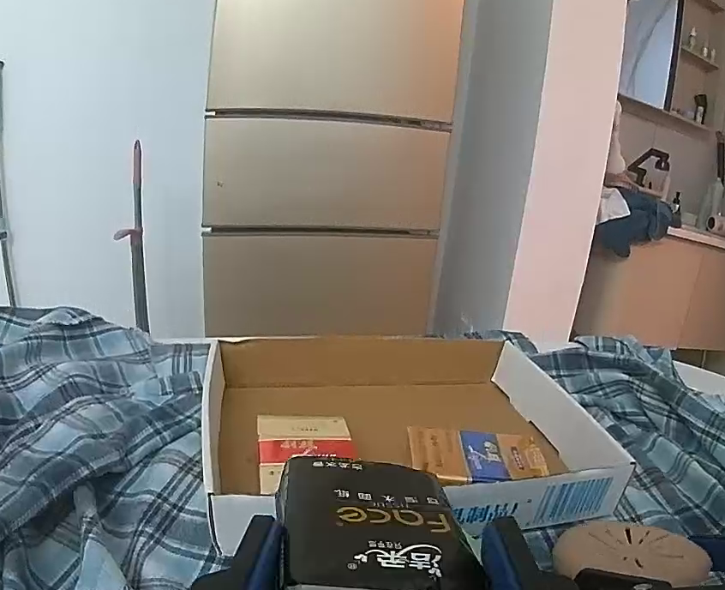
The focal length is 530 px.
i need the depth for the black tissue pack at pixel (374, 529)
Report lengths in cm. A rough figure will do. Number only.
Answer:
11
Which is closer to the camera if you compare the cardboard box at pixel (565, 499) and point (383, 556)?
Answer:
point (383, 556)
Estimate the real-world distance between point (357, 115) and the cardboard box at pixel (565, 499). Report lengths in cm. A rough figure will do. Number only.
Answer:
96
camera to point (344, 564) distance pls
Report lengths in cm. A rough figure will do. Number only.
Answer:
10
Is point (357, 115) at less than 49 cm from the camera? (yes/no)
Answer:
no
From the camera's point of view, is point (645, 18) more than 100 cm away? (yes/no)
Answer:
yes
